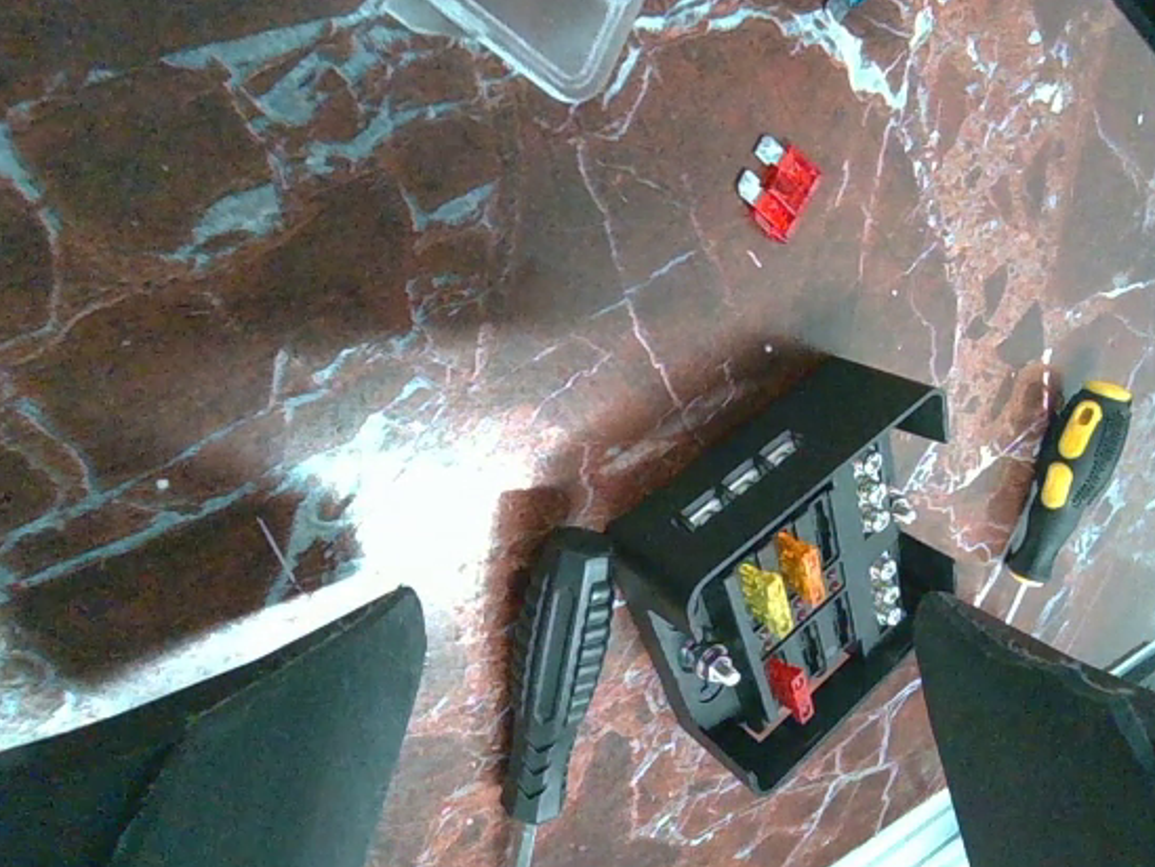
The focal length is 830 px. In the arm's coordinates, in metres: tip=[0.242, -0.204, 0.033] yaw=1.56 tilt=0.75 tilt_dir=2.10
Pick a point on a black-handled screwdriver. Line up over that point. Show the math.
Black-handled screwdriver: pixel (569, 602)
Spot straight below the gripper: (552, 534)
Offset right in the picture ≈ -0.001 m
Offset up in the picture ≈ -0.013 m
Picture right, in the arm's axes = (cos(yaw), sin(yaw)) = (cos(1.56), sin(1.56)) = (0.011, 1.000)
Picture up, in the arm's axes = (-sin(yaw), cos(yaw)) = (-1.000, 0.011)
Move = offset right × picture right + offset up × picture up = -0.001 × (0.011, 1.000) + (-0.013) × (-1.000, 0.011) = (0.013, -0.001) m
Goal = tip + move = (0.242, -0.204) + (0.013, -0.001) = (0.255, -0.205) m
Length of the move = √(0.013² + (-0.001)²) = 0.013 m
Already lined up (within 0.02 m)? 0.013 < 0.02, so yes
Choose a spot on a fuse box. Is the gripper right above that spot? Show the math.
Fuse box: pixel (775, 577)
Spot straight below the gripper: (552, 534)
Offset right in the picture ≈ 0.043 m
Offset up in the picture ≈ -0.018 m
Picture right, in the arm's axes = (cos(yaw), sin(yaw)) = (cos(1.56), sin(1.56)) = (0.011, 1.000)
Picture up, in the arm's axes = (-sin(yaw), cos(yaw)) = (-1.000, 0.011)
Move = offset right × picture right + offset up × picture up = 0.043 × (0.011, 1.000) + (-0.018) × (-1.000, 0.011) = (0.018, 0.043) m
Goal = tip + move = (0.242, -0.204) + (0.018, 0.043) = (0.260, -0.161) m
Length of the move = √(0.018² + 0.043²) = 0.047 m
Lined up (within 0.02 m)? 0.047 ≥ 0.02, so no
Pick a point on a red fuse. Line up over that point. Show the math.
Red fuse: pixel (787, 678)
Spot straight below the gripper: (552, 534)
Offset right in the picture ≈ 0.052 m
Offset up in the picture ≈ -0.052 m
Picture right, in the arm's axes = (cos(yaw), sin(yaw)) = (cos(1.56), sin(1.56)) = (0.011, 1.000)
Picture up, in the arm's axes = (-sin(yaw), cos(yaw)) = (-1.000, 0.011)
Move = offset right × picture right + offset up × picture up = 0.052 × (0.011, 1.000) + (-0.052) × (-1.000, 0.011) = (0.053, 0.051) m
Goal = tip + move = (0.242, -0.204) + (0.053, 0.051) = (0.295, -0.153) m
Length of the move = √(0.053² + 0.051²) = 0.074 m
Already lined up (within 0.02 m)? 0.074 ≥ 0.02, so no
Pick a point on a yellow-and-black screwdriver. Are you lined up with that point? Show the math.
Yellow-and-black screwdriver: pixel (1082, 445)
Spot straight below the gripper: (552, 534)
Offset right in the picture ≈ 0.222 m
Offset up in the picture ≈ -0.044 m, ignoring height (the point only appears above the landing spot because of the viewpoint)
Picture right, in the arm's axes = (cos(yaw), sin(yaw)) = (cos(1.56), sin(1.56)) = (0.011, 1.000)
Picture up, in the arm's axes = (-sin(yaw), cos(yaw)) = (-1.000, 0.011)
Move = offset right × picture right + offset up × picture up = 0.222 × (0.011, 1.000) + (-0.044) × (-1.000, 0.011) = (0.046, 0.222) m
Goal = tip + move = (0.242, -0.204) + (0.046, 0.222) = (0.288, 0.018) m
Length of the move = √(0.046² + 0.222²) = 0.227 m
Lined up (within 0.02 m)? 0.227 ≥ 0.02, so no
